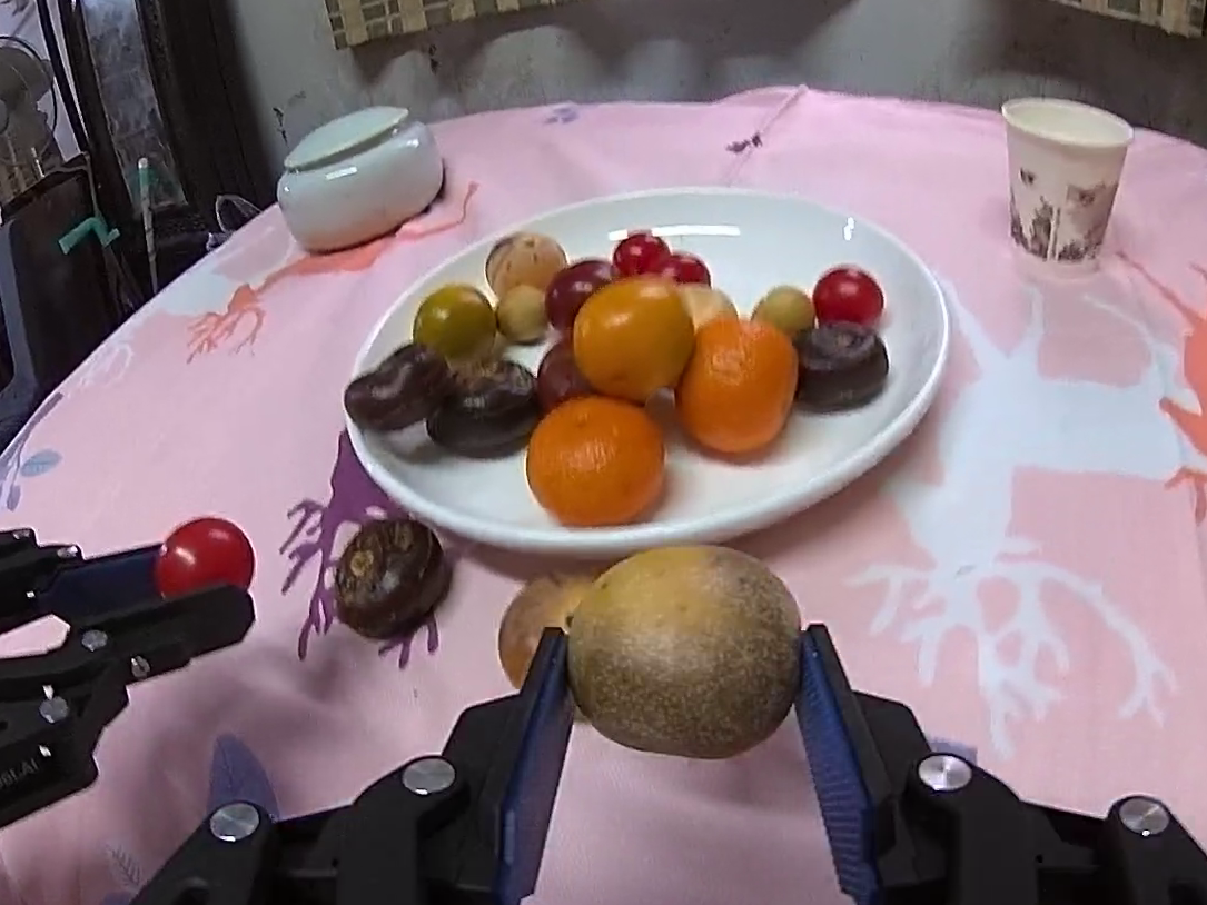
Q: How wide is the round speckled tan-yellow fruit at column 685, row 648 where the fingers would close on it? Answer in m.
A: 0.038m
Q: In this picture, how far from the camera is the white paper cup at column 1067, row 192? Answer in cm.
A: 28.4cm
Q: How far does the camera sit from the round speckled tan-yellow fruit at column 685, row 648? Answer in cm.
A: 10.4cm
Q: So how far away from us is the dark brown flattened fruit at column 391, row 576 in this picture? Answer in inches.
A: 8.1in
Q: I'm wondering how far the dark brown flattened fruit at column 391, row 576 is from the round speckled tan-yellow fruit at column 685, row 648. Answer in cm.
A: 14.1cm
